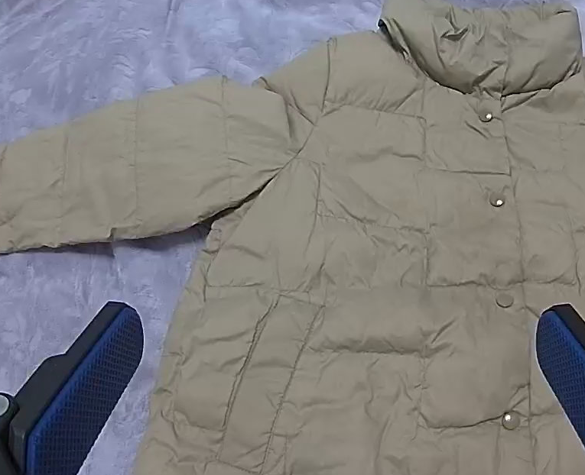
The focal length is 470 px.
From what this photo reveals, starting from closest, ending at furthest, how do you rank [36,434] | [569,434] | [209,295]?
[36,434], [569,434], [209,295]

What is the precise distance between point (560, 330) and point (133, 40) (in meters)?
0.60

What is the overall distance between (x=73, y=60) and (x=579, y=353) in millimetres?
651

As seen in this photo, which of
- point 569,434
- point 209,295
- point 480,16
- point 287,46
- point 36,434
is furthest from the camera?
point 287,46

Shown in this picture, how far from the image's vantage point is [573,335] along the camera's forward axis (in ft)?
0.31

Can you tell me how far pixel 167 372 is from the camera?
0.38m

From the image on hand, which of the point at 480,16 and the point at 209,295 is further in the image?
the point at 480,16

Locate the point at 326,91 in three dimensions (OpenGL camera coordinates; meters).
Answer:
(0.034, 0.150, -0.469)

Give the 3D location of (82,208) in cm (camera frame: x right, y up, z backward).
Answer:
(-22.2, 2.5, -46.6)

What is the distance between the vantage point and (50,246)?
0.46 meters

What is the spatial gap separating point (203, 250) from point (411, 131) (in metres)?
0.23

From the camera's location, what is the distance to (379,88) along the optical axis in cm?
46.4

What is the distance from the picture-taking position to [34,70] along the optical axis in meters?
0.57

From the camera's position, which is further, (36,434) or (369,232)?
(369,232)

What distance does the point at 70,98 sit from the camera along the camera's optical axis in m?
0.55

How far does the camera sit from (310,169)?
1.456 ft

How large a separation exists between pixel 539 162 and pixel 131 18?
547 millimetres

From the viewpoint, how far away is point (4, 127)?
0.54 m

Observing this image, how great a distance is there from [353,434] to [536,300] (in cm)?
19.2

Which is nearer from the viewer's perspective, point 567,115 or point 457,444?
point 457,444

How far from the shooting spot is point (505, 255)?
0.39 m

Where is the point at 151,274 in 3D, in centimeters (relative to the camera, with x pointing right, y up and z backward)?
(-13.8, -3.8, -44.9)

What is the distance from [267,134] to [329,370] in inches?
9.15
